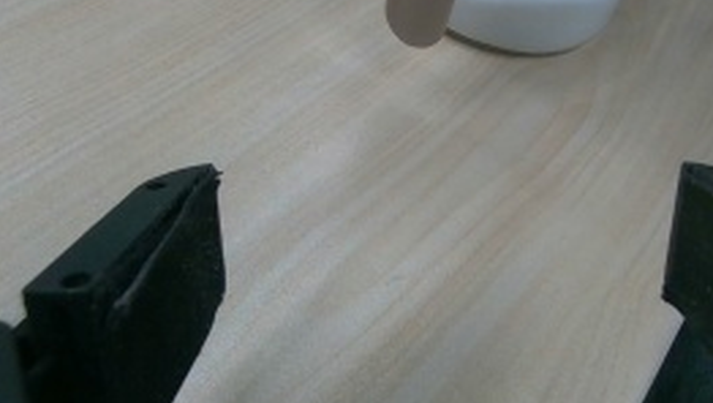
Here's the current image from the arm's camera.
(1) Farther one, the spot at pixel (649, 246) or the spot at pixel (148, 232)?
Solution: the spot at pixel (649, 246)
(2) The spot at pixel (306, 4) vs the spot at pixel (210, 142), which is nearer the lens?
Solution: the spot at pixel (210, 142)
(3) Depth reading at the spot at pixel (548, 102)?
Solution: ~177 mm
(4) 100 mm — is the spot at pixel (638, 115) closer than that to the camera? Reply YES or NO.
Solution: NO
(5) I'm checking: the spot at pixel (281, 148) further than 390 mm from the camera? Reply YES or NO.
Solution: NO
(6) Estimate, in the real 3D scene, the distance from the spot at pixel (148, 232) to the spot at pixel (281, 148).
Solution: ~84 mm
